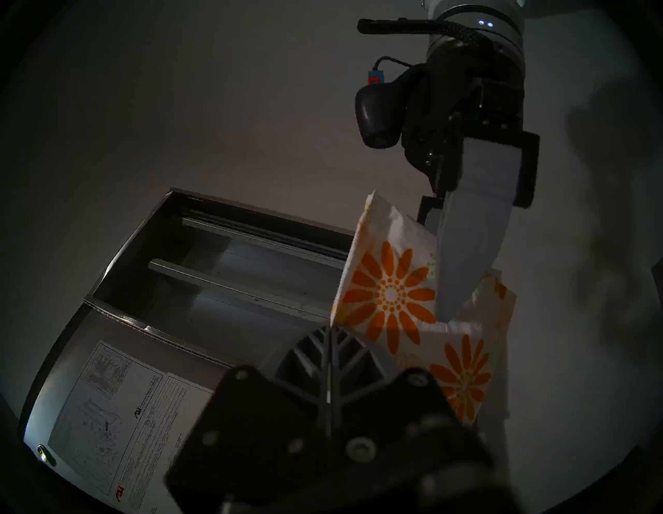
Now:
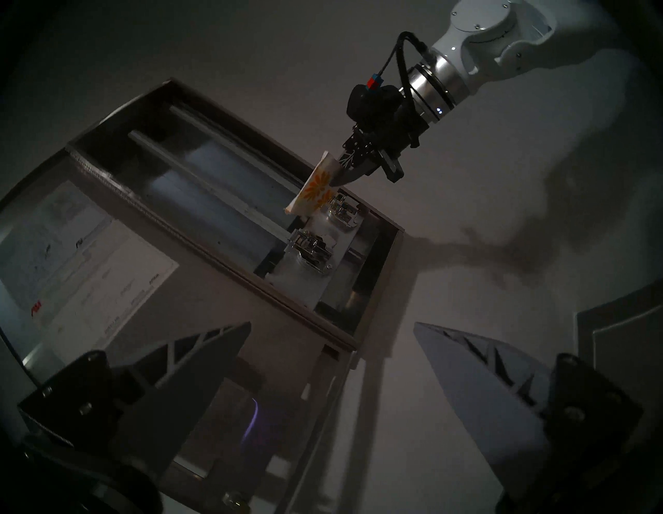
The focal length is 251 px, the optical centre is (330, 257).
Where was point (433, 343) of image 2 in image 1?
on the gripper
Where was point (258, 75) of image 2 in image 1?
[256, 150]
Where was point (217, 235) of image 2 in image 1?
[275, 340]
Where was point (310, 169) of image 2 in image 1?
[348, 236]
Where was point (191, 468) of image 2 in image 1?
out of view
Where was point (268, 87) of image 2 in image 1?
[271, 158]
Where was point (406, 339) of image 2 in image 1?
[518, 388]
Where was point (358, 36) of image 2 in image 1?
[344, 73]
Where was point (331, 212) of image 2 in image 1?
hidden
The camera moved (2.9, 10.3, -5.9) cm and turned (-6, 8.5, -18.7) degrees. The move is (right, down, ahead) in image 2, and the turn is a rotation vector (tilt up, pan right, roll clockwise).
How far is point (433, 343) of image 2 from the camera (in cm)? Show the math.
In image 1: it moves with the camera, so can't triangulate
Estimated depth ≈ 9.1 cm
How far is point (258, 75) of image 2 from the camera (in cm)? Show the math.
In image 1: (256, 150)
Lens distortion: too large to triangulate
Estimated depth ≈ 70.5 cm
